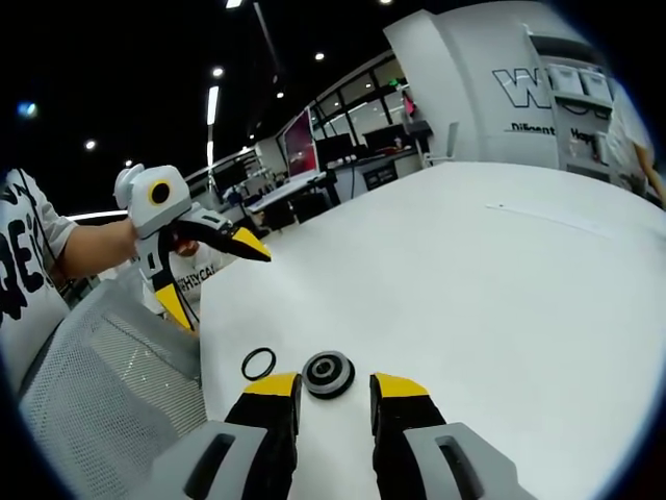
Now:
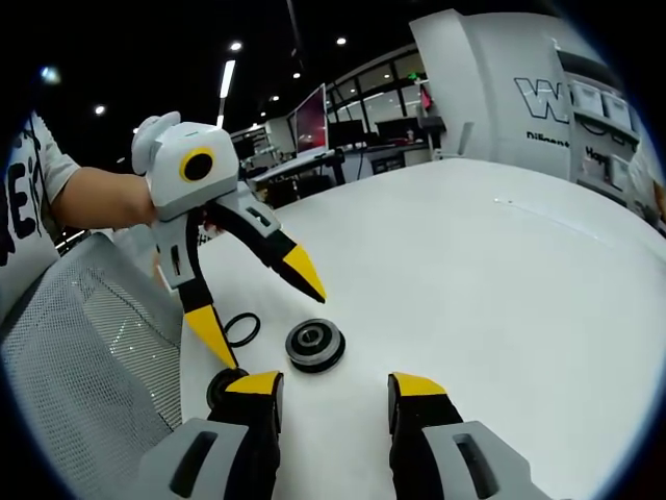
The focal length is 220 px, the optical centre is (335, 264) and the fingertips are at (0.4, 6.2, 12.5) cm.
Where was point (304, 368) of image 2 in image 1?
[320, 395]
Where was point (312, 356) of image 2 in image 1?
[326, 386]
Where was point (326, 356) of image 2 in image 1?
[338, 384]
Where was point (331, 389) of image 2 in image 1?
[344, 412]
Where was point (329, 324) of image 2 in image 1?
[338, 355]
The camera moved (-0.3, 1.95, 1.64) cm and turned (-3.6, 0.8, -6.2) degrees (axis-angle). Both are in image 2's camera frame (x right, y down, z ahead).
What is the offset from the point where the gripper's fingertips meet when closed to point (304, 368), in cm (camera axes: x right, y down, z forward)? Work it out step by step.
Match in image 1: (320, 395)
Lens distortion: too large to triangulate
Depth ≈ 14.7 cm
Right of the camera ≈ -2.3 cm
Down from the camera ≈ 7.6 cm
From the fingertips = (right, down, depth) - fingertips = (-2.3, 7.6, 14.7) - (0.4, 6.2, 12.5) = (-2.7, 1.4, 2.2) cm
Between the fingers? no
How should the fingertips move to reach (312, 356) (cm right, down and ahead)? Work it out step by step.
Match in image 1: (326, 386)
Lens distortion: too large to triangulate
Depth ≈ 14.3 cm
Right of the camera ≈ -1.6 cm
Down from the camera ≈ 6.4 cm
From the fingertips = (right, down, depth) - fingertips = (-1.6, 6.4, 14.3) - (0.4, 6.2, 12.5) = (-2.0, 0.2, 1.8) cm
Between the fingers? no
